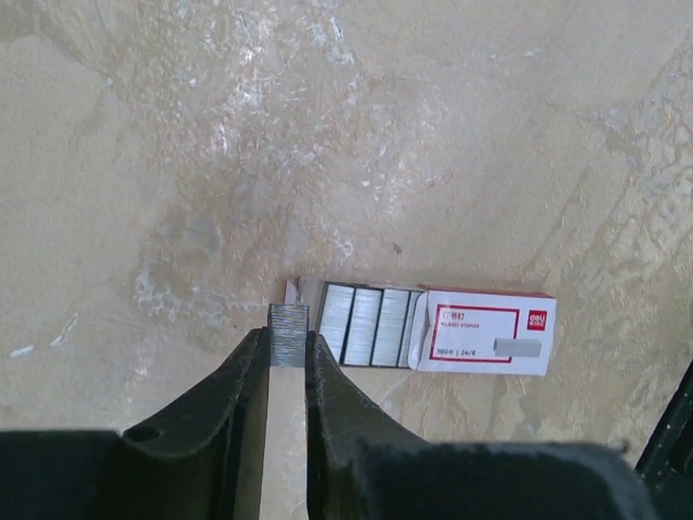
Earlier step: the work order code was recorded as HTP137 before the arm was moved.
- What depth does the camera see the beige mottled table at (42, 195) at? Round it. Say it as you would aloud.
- seventeen centimetres
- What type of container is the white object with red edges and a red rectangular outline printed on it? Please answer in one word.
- Box
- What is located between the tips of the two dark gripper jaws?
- It is a small silver-grey block of staples.
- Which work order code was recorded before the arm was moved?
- The code was HTP137.
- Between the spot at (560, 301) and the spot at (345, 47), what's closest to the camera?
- the spot at (345, 47)
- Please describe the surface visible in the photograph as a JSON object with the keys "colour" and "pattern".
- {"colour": "beige", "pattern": "mottled"}
